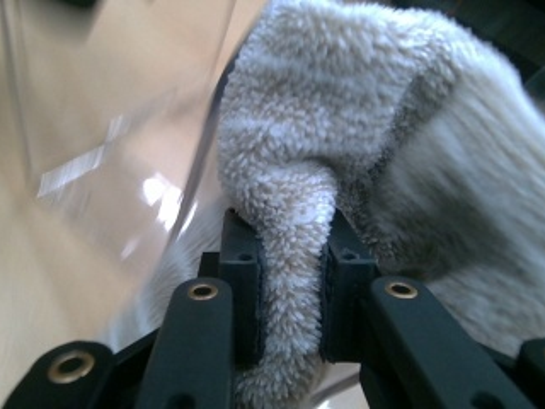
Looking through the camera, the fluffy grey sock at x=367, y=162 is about 8.9 cm away.
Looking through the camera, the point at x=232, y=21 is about 36.0 cm away.
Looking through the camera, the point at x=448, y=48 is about 8.0 cm away.
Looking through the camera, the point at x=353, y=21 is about 7.8 cm away.
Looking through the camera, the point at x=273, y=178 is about 8.3 cm away.
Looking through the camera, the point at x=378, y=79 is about 8.1 cm away.
